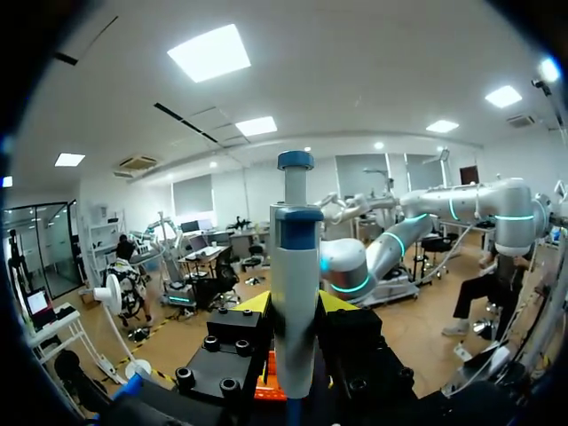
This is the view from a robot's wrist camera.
**Let me check the distance from the pipette at (295,293) to pixel (237,117).
1: 6.01 m
2: 2.87 m**
2

**What's the spatial distance between pixel (209,110) and pixel (297,276)?
1: 5.43 m
2: 2.62 m**
2

**If you measured straight from pixel (376,200) to pixel (179,110) with a ruler, what would you get?
1: 2.57 m
2: 0.89 m
3: 1.81 m
4: 1.27 m**
1

**Camera distance of pixel (297,276)?
1: 0.06 m
2: 0.09 m**
2

